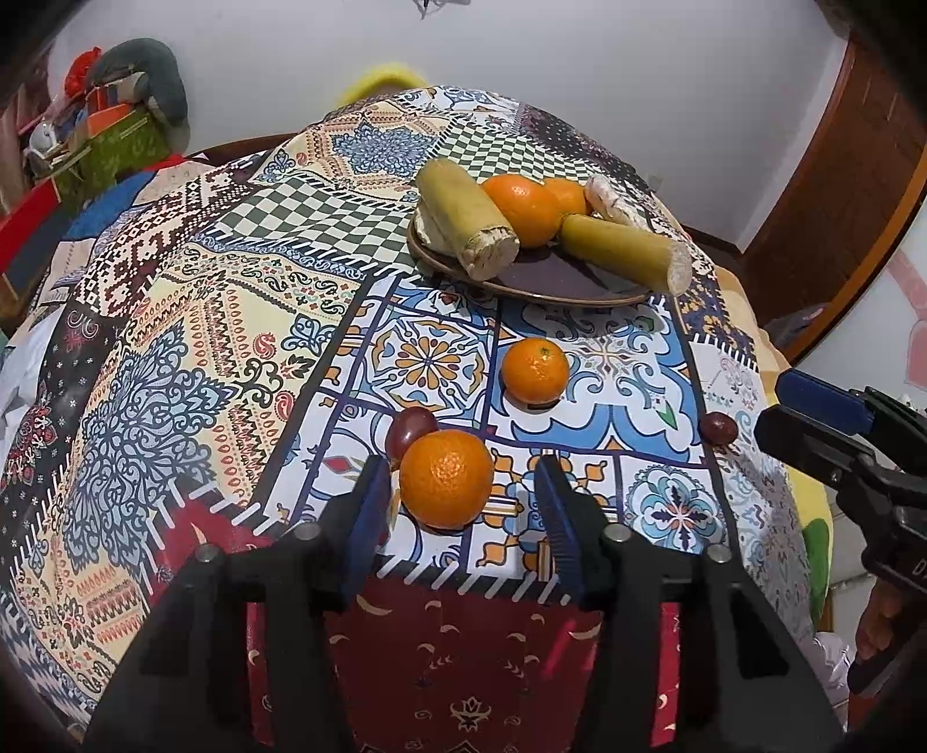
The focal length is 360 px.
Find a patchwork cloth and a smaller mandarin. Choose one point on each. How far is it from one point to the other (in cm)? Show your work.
Patchwork cloth: at (249, 328), depth ≈ 16.4 cm
Smaller mandarin: at (536, 367), depth ≈ 16.1 cm
Gap in the image plane ≈ 14.9 cm
Depth gap = 16.4 − 16.1 = 0.3 cm
Distance = √(gap in the image plane² + depth gap²) = √(14.9² + 0.3²) = 14.9 cm
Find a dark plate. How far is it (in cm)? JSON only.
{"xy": [542, 276], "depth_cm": 23.9}
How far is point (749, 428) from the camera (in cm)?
18.3
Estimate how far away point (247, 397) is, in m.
0.14
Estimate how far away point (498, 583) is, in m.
0.12
